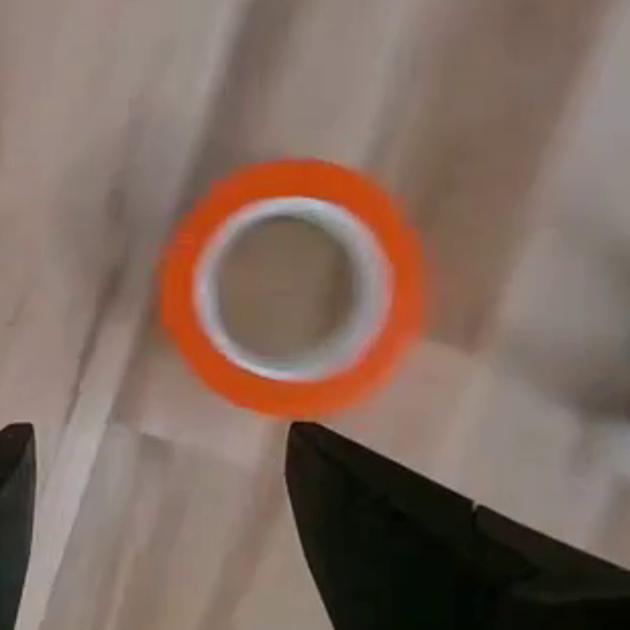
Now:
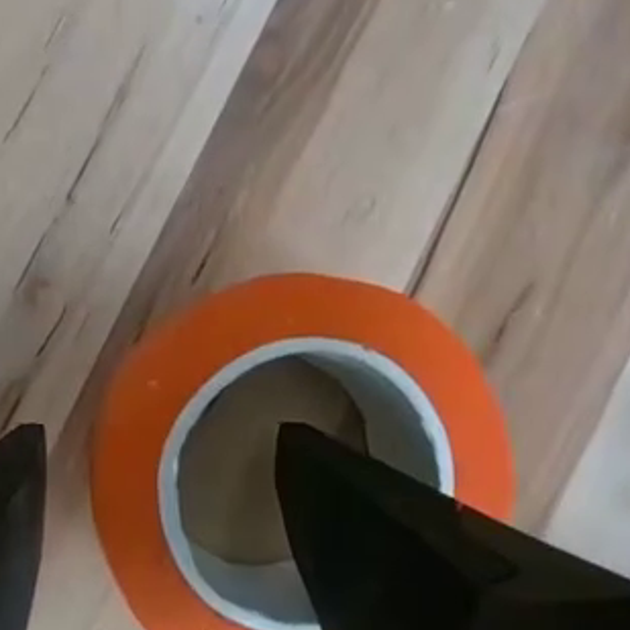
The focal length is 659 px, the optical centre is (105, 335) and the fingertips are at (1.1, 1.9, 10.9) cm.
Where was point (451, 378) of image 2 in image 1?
[384, 221]
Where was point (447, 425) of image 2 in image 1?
[385, 247]
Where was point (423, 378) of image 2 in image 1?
[366, 220]
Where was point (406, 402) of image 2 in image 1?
[354, 234]
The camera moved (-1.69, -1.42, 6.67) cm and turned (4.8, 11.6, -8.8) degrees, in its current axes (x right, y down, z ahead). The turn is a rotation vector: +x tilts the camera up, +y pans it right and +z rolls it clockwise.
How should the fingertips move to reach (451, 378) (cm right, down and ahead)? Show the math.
In image 1: (384, 221)
Lens distortion: small
Without the rotation = (384, 221) rotated by (-4.8, -11.6, 8.8) degrees = (245, 313)
Shift in x = 245 − 451 = -206 px
Pixels from centre = 245 − 105 = 140 px
Depth = (focal length × move right − pixels from centre × move ahead) / shift = (659 × (-1.69) − 140 × 6.67) / (-206) = (-1113.71 − 933.8) / (-206) = -2047.51 / (-206) = 9.9 cm
Right of the camera = (x − centre x) × depth / focal length = (451 − 105) × 9.9 / 659 = 5.2 cm
Down from the camera = (y − centre y) × depth / focal length = (378 − 335) × 9.9 / 659 = 0.6 cm
From the fingertips = (right, down, depth) − fingertips = (5.2, 0.6, 9.9) − (1.1, 1.9, 10.9) = (4.1, -1.3, -1.0) cm
Is that point where the fingertips would close? maybe
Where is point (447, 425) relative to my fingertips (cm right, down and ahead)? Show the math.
In image 1: (385, 247)
Lens distortion: small
Without the rotation = (385, 247) rotated by (-4.8, -11.6, 8.8) degrees = (243, 337)
Shift in x = 243 − 447 = -204 px
Pixels from centre = 243 − 105 = 138 px
Depth = (focal length × move right − pixels from centre × move ahead) / shift = (659 × (-1.69) − 138 × 6.67) / (-204) = (-1113.71 − 920.46) / (-204) = -2034.17 / (-204) = 10.0 cm
Right of the camera = (x − centre x) × depth / focal length = (447 − 105) × 10.0 / 659 = 5.2 cm
Down from the camera = (y − centre y) × depth / focal length = (425 − 335) × 10.0 / 659 = 1.4 cm
From the fingertips = (right, down, depth) − fingertips = (5.2, 1.4, 10.0) − (1.1, 1.9, 10.9) = (4.1, -0.5, -0.9) cm
Is that point where the fingertips would close? maybe
